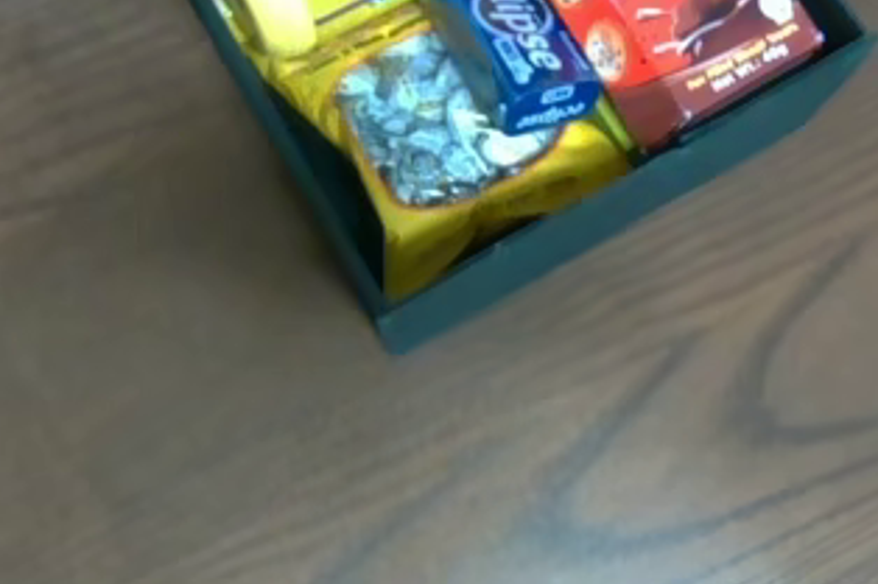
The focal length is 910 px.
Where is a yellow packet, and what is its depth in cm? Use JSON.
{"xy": [462, 180], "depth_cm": 34.3}
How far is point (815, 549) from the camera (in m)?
0.363
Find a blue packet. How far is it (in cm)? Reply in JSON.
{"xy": [513, 46], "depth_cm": 33.2}
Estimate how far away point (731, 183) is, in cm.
38.6
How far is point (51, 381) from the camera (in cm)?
37.6
